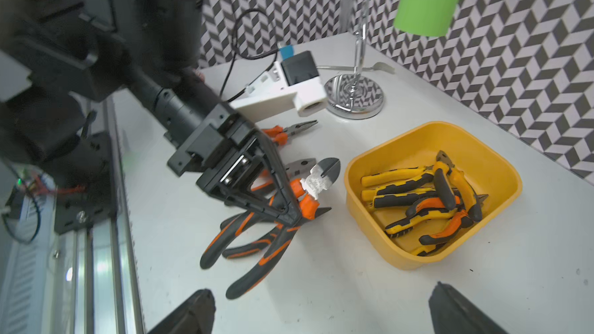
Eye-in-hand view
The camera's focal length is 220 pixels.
Q1. the storage box @ 412,149 less than 200 mm from the end effector fingertips
(Y/N)
A1. N

Q2. How deep is the pliers @ 279,134 relative to the fingertips, in the gripper's pointing direction, in millimetres?
A2. 343 mm

Q3. Is the pliers @ 279,134 on the gripper's line, within 40 mm? (Y/N)
A3. N

